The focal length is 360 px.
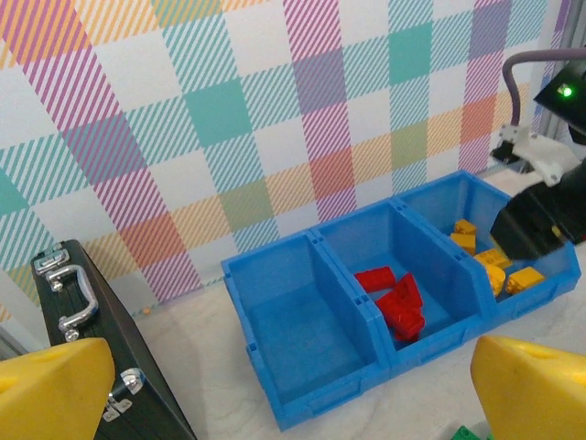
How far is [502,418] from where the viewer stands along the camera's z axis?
0.268ft

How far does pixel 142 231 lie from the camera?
604 millimetres

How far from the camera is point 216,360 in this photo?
0.552 meters

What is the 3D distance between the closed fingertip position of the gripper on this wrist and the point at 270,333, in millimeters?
500

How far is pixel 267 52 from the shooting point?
21.12 inches

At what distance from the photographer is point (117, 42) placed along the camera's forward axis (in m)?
0.461

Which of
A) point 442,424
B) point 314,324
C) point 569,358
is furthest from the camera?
point 314,324

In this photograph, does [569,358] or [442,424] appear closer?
[569,358]

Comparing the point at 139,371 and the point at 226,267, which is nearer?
the point at 139,371

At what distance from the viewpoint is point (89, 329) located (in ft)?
1.173

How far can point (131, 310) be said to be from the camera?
0.672m

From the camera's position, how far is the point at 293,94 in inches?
23.02

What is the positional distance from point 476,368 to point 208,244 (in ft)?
1.988

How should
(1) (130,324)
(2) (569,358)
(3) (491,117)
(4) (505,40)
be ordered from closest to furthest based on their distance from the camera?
(2) (569,358) → (1) (130,324) → (4) (505,40) → (3) (491,117)

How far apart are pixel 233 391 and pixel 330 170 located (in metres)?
0.413

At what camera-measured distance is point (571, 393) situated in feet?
0.206

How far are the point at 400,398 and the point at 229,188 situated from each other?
412mm

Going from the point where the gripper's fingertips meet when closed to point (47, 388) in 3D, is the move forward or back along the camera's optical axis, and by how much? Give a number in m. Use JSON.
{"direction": "back", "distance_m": 0.023}

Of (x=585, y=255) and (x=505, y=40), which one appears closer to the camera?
(x=585, y=255)

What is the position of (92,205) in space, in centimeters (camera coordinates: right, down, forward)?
(-30.2, -2.4, 55.1)

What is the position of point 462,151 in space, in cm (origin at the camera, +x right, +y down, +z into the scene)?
(38.8, -15.4, 79.4)

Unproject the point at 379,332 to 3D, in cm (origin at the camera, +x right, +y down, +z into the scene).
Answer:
(11.1, 13.4, 43.4)

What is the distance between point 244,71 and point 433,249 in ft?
1.263

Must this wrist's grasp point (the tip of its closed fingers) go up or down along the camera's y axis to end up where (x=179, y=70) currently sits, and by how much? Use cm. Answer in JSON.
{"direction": "up", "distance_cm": 24.8}

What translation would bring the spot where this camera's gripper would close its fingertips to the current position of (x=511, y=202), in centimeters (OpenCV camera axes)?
(22.6, -5.5, 27.0)

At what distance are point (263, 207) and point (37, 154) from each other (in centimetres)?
35.6

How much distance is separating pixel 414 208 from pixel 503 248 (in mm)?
258
